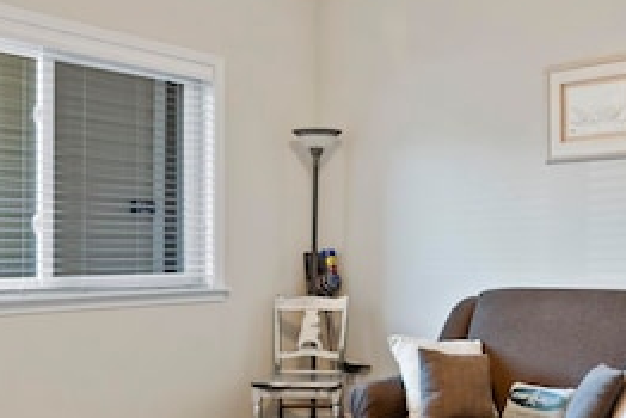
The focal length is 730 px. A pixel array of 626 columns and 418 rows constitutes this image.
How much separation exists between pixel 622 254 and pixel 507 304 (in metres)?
0.57

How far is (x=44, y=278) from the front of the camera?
11.8ft

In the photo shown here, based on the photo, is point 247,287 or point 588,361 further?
point 247,287

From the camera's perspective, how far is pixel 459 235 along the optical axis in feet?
12.6

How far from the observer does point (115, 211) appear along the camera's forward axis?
3.91 meters

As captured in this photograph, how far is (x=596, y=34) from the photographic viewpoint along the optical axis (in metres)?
3.29

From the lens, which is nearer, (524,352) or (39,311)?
(524,352)

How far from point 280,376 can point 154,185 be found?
48.0 inches

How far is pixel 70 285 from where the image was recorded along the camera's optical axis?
3657 mm

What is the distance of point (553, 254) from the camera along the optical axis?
11.1 feet

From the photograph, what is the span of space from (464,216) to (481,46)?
886mm

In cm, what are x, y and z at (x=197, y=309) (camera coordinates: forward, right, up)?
(406, -59, -54)

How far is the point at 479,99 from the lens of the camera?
3.76 metres

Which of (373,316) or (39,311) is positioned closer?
(39,311)

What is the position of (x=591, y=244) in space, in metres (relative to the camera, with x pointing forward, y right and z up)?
(3.25, 1.30, -0.17)

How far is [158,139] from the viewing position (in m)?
4.08

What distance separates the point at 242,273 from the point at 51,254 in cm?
101

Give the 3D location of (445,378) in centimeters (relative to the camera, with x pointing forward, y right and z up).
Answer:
(279, 52, -67)

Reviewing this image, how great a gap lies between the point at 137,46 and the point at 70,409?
1764 mm

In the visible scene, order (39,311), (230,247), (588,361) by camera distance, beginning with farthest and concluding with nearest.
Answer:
1. (230,247)
2. (39,311)
3. (588,361)

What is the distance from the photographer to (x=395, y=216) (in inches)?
164

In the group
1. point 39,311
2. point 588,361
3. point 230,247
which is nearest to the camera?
point 588,361

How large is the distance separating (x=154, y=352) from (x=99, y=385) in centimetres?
31
